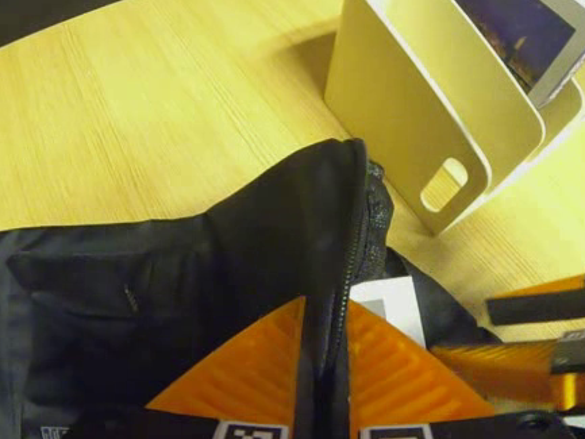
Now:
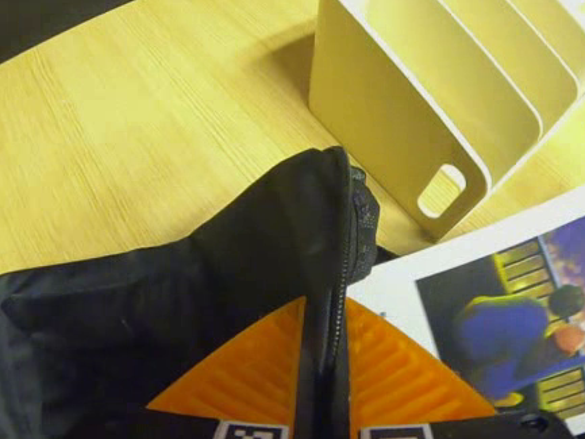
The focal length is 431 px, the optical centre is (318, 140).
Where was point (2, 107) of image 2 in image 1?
[28, 75]
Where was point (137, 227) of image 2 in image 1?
[150, 199]
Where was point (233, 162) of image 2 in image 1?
[247, 145]
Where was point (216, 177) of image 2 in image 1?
[231, 157]
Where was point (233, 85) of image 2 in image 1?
[253, 73]
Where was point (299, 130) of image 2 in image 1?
[314, 121]
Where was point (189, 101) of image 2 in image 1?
[211, 85]
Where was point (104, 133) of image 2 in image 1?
[126, 107]
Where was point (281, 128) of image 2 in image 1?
[297, 118]
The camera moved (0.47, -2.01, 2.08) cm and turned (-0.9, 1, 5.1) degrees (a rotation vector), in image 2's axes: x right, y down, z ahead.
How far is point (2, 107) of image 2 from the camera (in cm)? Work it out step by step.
In image 1: (28, 75)
Lens distortion: too large to triangulate
Depth by eye ≈ 44.5 cm
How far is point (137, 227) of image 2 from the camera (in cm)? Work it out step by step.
In image 1: (150, 199)
Lens distortion: too large to triangulate
Depth by eye ≈ 38.1 cm
